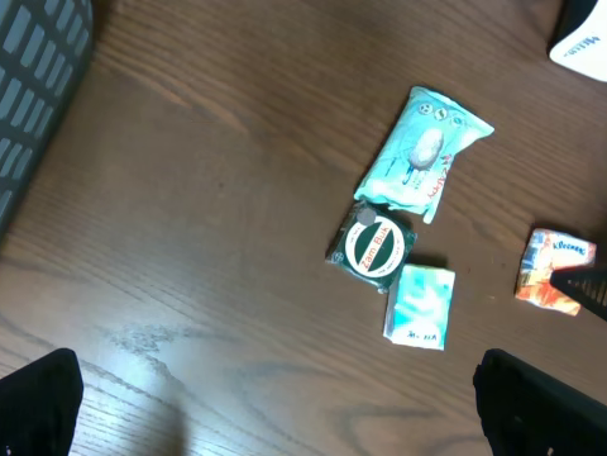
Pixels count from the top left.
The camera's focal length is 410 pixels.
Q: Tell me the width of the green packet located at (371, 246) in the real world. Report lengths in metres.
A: Roughly 0.067 m.
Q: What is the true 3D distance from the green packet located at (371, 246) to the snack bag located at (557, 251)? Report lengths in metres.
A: I'd say 0.195 m.
